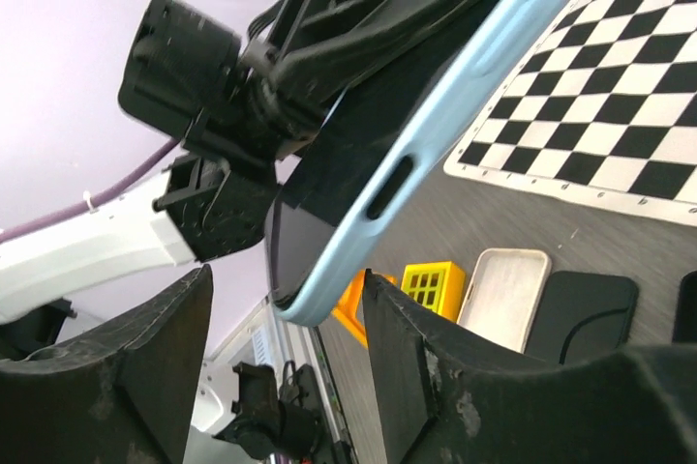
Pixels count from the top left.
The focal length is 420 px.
how much left or right till im lined up with the blue phone case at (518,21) right 51 millimetres
Approach-axis distance from fingertips to the blue phone case, please. 10 millimetres
